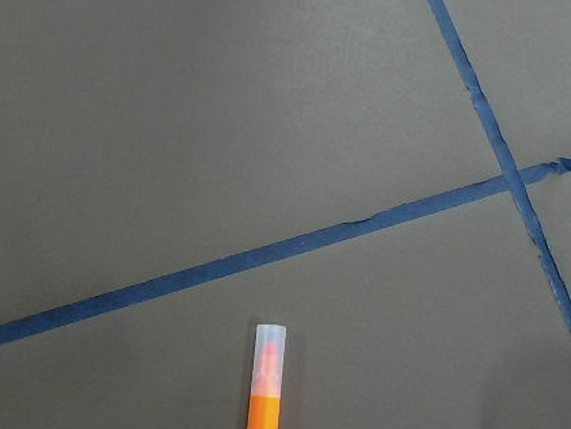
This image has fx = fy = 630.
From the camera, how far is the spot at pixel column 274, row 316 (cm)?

34.6 centimetres

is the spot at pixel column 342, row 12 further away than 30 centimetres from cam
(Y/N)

Y

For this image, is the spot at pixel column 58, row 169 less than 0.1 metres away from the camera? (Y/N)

N

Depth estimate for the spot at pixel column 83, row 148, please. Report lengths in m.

0.358 metres

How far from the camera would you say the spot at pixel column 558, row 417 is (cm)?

34.5 centimetres

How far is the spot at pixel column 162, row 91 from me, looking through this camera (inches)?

14.6 inches

